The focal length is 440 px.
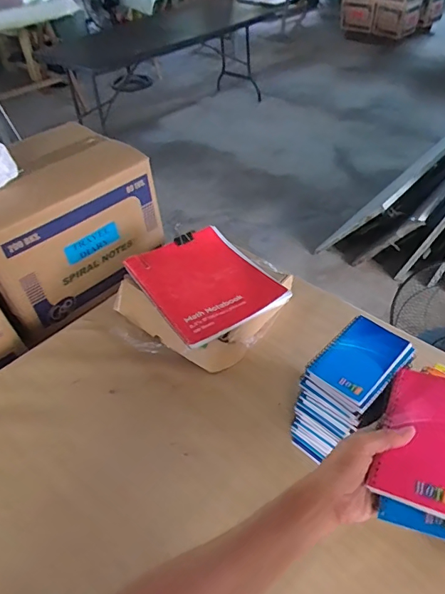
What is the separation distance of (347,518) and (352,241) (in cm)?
233.0

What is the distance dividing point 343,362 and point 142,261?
1.655 feet

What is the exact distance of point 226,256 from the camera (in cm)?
92.3

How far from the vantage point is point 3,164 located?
980 millimetres

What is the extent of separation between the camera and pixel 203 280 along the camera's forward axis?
0.880 metres

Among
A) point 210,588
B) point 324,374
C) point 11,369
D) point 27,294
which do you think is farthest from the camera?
point 27,294

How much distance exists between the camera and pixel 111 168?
1055mm

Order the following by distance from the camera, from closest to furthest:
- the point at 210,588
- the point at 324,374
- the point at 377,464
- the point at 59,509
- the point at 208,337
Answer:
the point at 210,588 → the point at 377,464 → the point at 324,374 → the point at 59,509 → the point at 208,337

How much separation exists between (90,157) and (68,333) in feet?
1.502

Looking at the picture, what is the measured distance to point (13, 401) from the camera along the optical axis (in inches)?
32.36

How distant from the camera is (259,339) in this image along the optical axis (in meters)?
0.870

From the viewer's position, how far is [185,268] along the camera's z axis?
0.916 metres

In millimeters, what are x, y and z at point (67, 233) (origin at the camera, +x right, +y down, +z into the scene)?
(-353, -145, 1025)

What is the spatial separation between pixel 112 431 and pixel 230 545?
401mm

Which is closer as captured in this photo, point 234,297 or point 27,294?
point 234,297

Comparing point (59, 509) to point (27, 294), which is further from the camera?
point (27, 294)

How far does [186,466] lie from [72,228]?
0.613m

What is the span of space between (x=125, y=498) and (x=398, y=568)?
0.394 metres

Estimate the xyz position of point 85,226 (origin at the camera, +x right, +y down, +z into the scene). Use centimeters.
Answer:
(-32.1, -16.4, 105.3)

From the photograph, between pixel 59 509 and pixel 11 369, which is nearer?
pixel 59 509

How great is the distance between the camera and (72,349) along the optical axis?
0.887 metres

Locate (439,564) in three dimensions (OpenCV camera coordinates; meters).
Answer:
(0.285, 0.351, 0.550)

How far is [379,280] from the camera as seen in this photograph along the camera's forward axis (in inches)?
101.24
